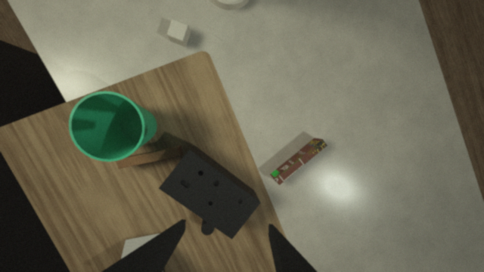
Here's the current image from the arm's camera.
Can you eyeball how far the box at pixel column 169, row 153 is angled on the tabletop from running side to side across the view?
11 degrees
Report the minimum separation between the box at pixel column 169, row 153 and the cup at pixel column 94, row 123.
1.4cm
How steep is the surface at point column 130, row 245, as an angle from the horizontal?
52 degrees
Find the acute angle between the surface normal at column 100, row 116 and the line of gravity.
82 degrees
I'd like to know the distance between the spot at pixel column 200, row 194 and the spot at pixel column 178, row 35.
25.7cm
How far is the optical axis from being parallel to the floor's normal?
8 degrees
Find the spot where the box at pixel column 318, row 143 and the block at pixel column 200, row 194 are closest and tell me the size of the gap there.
4.3cm
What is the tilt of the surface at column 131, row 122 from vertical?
90 degrees
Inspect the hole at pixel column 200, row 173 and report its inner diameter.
0.8cm
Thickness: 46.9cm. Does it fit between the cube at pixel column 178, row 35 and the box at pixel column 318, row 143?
no
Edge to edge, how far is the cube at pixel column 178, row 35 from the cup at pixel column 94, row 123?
12.1cm
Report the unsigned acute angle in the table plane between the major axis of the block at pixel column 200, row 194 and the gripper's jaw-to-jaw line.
36 degrees
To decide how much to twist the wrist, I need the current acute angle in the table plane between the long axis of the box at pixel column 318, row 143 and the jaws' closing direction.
41 degrees
